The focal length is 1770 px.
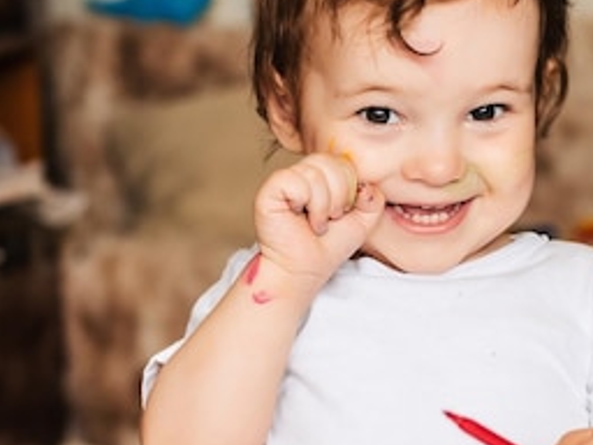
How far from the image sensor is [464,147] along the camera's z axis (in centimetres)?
107

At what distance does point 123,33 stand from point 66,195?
473mm

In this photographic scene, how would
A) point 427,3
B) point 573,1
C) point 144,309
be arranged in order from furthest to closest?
1. point 144,309
2. point 573,1
3. point 427,3

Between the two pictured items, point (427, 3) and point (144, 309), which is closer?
point (427, 3)

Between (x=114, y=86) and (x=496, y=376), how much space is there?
2.46 meters

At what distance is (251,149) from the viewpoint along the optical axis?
10.8 feet

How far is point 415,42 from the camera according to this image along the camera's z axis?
41.1 inches

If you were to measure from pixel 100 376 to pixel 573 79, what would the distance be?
1102 mm

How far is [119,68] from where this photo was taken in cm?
350

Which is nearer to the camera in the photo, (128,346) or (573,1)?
(573,1)

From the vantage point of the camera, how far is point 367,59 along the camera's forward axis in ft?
3.45

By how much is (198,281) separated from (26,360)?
32cm

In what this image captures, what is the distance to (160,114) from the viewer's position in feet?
11.2

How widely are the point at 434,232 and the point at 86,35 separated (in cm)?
246

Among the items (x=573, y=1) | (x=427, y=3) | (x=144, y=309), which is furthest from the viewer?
(x=144, y=309)

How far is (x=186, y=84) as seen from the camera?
3.51 meters

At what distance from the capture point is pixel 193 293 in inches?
121

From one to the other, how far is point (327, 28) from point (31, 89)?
225 centimetres

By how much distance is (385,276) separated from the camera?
1143 mm

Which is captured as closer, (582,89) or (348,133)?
(348,133)

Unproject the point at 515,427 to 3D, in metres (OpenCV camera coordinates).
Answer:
(0.14, 0.13, 1.09)

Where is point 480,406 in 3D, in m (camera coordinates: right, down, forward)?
(0.11, 0.11, 1.09)

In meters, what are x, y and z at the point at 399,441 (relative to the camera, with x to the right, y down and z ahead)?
(0.06, 0.14, 1.09)
